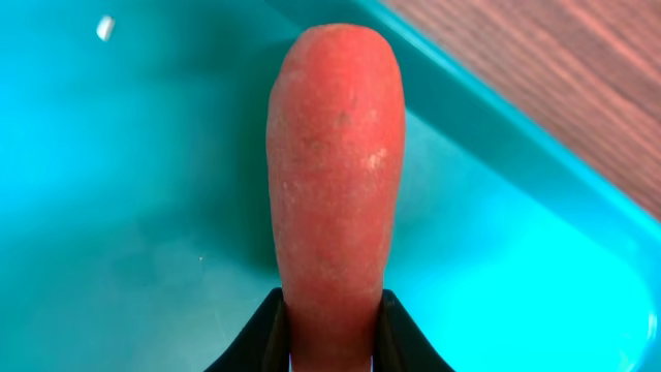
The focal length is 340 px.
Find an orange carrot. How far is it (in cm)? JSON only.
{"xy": [336, 164], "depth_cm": 7.0}
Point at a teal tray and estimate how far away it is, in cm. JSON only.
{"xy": [125, 207], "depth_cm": 10.0}
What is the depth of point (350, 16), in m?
0.092
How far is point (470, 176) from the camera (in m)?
0.114
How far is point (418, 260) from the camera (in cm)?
11.8
